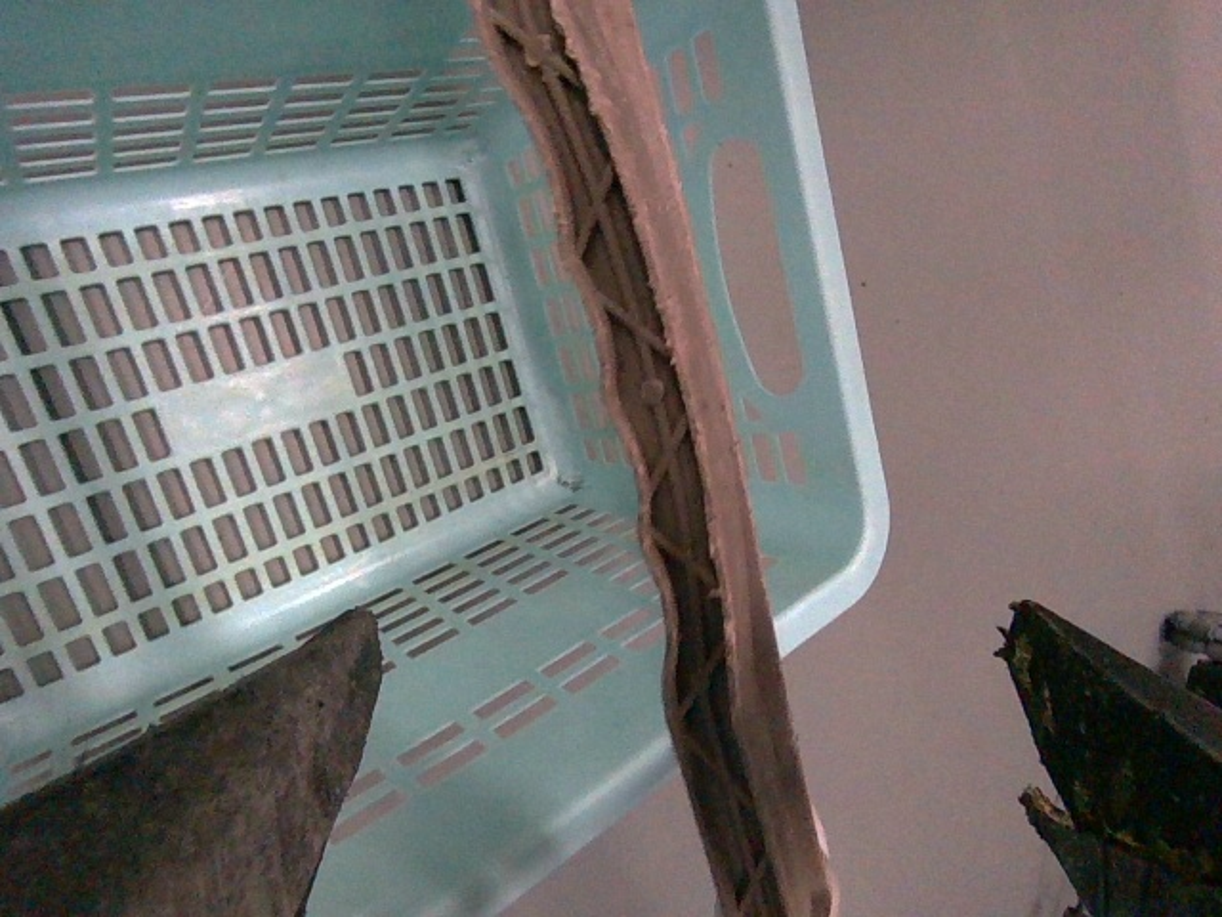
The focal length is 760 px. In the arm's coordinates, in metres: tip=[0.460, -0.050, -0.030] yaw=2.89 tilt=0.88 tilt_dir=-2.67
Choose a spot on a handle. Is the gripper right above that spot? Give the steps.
Handle: at (669, 480)
Going straight down, the gripper lands at: (655, 600)
Error right in the picture ≈ -0.001 m
Error up in the picture ≈ 0.016 m
Picture right, in the arm's axes = (cos(yaw), sin(yaw)) = (cos(2.89), sin(2.89)) = (-0.969, 0.249)
Picture up, in the arm's axes = (-sin(yaw), cos(yaw)) = (-0.249, -0.969)
Move = error right * picture right + error up * picture up = -0.001 * (-0.969, 0.249) + 0.016 * (-0.249, -0.969) = (-0.003, -0.016) m
New position = tip + move = (0.460, -0.050) + (-0.003, -0.016) = (0.457, -0.066) m
Length of the move = sqrt((-0.003)^2 + (-0.016)^2) = 0.016 m
Lined up (within 0.02 m)? 0.016 < 0.02, so yes
